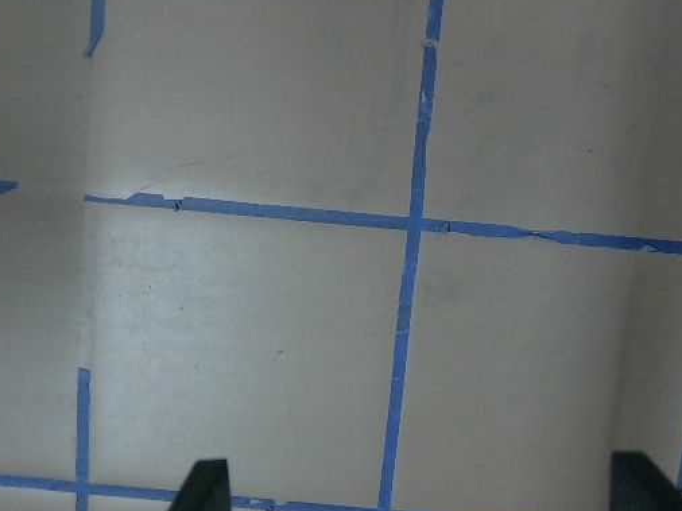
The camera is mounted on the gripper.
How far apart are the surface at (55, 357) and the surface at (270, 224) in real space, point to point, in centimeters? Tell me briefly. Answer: The distance of the surface at (55, 357) from the surface at (270, 224) is about 20.1 cm.
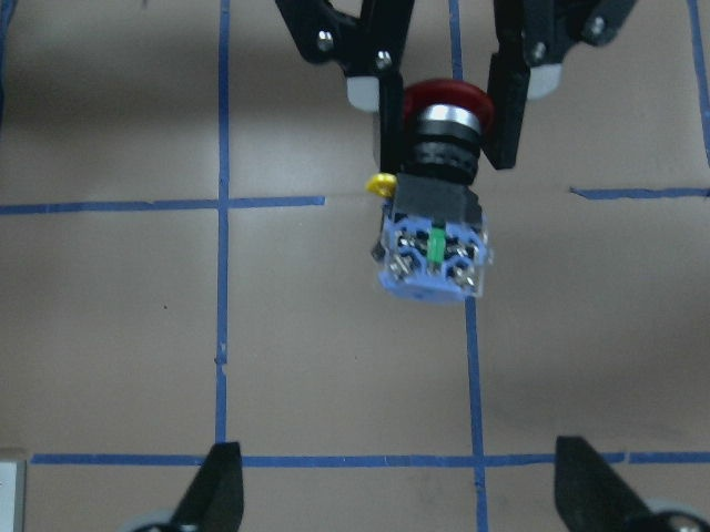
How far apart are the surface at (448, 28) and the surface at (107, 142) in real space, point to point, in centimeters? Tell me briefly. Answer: The distance of the surface at (448, 28) from the surface at (107, 142) is about 37.0 cm.
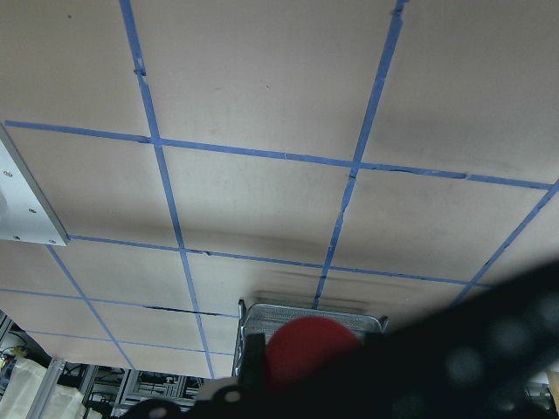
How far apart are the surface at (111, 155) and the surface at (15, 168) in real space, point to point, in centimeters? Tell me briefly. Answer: The distance of the surface at (111, 155) from the surface at (15, 168) is about 13.7 cm.
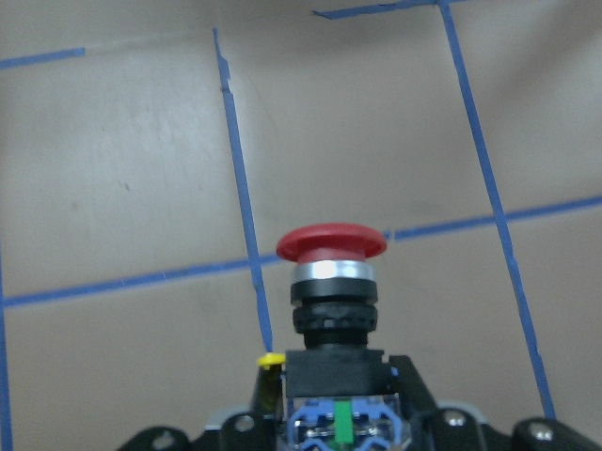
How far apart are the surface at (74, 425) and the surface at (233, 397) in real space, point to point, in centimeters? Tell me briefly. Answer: The distance of the surface at (74, 425) from the surface at (233, 397) is about 14.1 cm.
